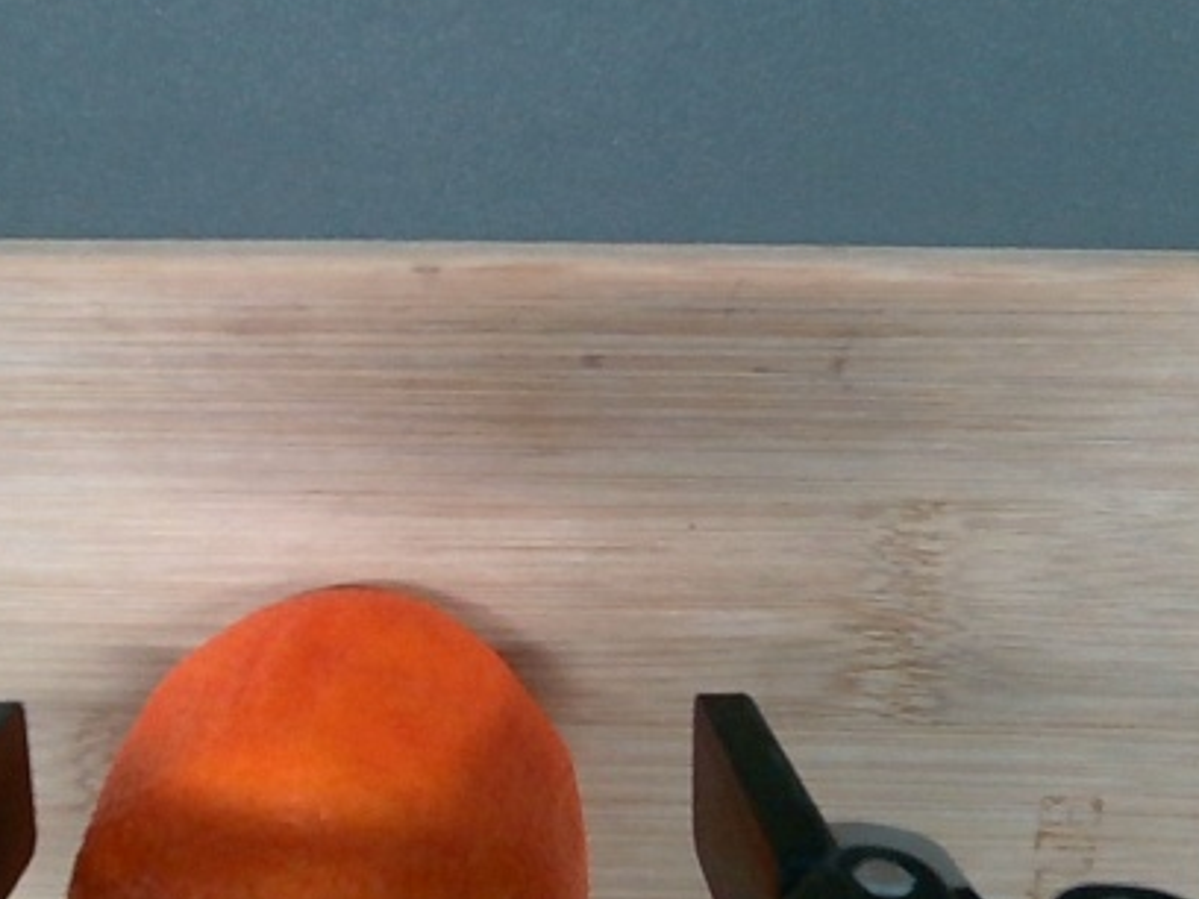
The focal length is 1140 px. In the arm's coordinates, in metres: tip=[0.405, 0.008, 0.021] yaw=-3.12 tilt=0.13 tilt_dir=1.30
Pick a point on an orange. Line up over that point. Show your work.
Orange: at (333, 841)
Where the gripper would land: (366, 771)
Error right in the image ~ -0.001 m
Error up in the image ~ 0.013 m (as if seen from straight overhead; perspective puts the point's pixel below the landing spot)
Image right, in the arm's axes = (cos(yaw), sin(yaw)) = (cos(-3.12), sin(-3.12)) = (-1.000, -0.022)
Image up, in the arm's axes = (-sin(yaw), cos(yaw)) = (0.022, -1.000)
Move = error right * image right + error up * image up = -0.001 * (-1.000, -0.022) + 0.013 * (0.022, -1.000) = (0.001, -0.013) m
Target = tip + move = (0.405, 0.008) + (0.001, -0.013) = (0.406, -0.005) m
Length of the move = sqrt(0.001**2 + (-0.013)**2) = 0.013 m
Already lined up (within 0.02 m)? 0.013 < 0.02, so yes
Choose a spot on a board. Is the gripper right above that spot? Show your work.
Board: at (947, 503)
Where the gripper would land: (366, 771)
Error right in the image ~ 0.085 m
Error up in the image ~ 0.036 m
Image right, in the arm's axes = (cos(yaw), sin(yaw)) = (cos(-3.12), sin(-3.12)) = (-1.000, -0.022)
Image up, in the arm's axes = (-sin(yaw), cos(yaw)) = (0.022, -1.000)
Move = error right * image right + error up * image up = 0.085 * (-1.000, -0.022) + 0.036 * (0.022, -1.000) = (-0.084, -0.038) m
Target = tip + move = (0.405, 0.008) + (-0.084, -0.038) = (0.321, -0.030) m
Length of the move = sqrt((-0.084)**2 + (-0.038)**2) = 0.092 m
Lined up (within 0.02 m)? 0.092 >= 0.02, so no
